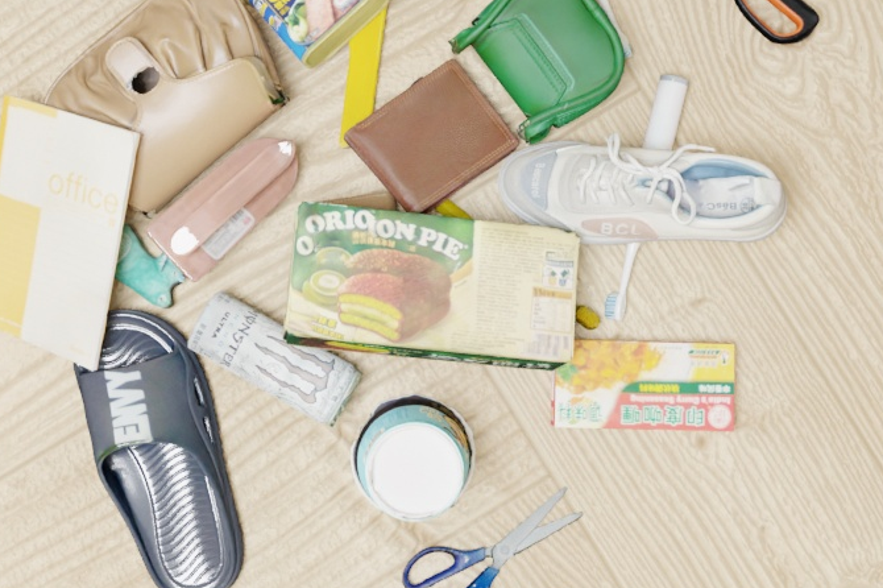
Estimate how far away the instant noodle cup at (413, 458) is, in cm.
100.9
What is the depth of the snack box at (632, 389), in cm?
105.5
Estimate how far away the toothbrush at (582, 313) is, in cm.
106.8
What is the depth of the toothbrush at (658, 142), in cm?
106.4
